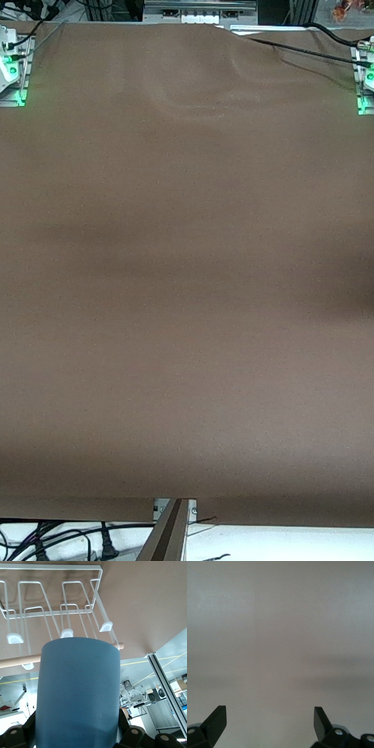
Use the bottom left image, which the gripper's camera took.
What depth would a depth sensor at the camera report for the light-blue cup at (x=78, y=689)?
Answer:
Roughly 106 mm.
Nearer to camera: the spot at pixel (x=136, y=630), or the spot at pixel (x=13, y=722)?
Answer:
The spot at pixel (x=136, y=630) sits closer.
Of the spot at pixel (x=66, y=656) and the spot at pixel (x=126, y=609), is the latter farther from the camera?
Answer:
yes
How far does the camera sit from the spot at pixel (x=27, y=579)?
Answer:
Its depth is about 309 mm.
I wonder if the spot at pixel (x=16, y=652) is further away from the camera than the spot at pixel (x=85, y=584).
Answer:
yes
